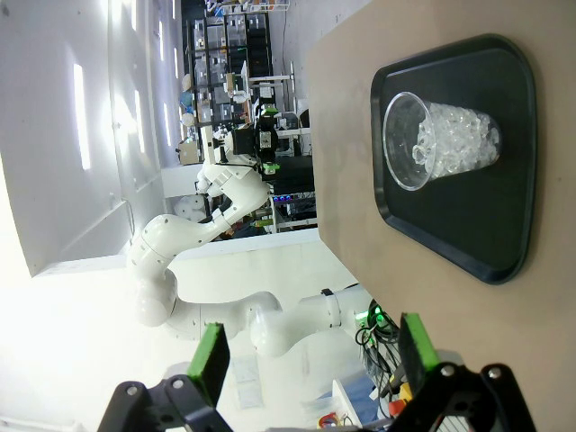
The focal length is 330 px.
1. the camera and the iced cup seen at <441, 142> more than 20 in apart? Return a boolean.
False
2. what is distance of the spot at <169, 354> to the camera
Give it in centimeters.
Approximately 202.3 cm
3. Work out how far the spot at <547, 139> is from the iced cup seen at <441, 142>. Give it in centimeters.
Approximately 10.6 cm
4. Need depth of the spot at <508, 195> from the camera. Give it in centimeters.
Approximately 27.7 cm
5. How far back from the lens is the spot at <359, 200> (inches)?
Approximately 26.7 in
